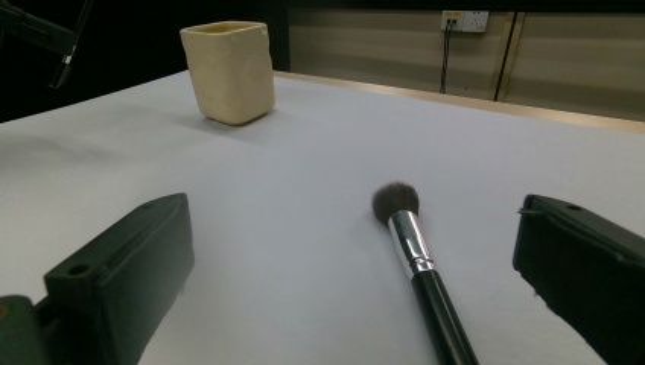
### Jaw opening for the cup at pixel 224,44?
9.7 cm.

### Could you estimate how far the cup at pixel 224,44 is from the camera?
35.5 cm.

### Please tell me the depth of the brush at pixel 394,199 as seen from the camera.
23.3 cm.

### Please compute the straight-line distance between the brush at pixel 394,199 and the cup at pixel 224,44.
25.5 cm.

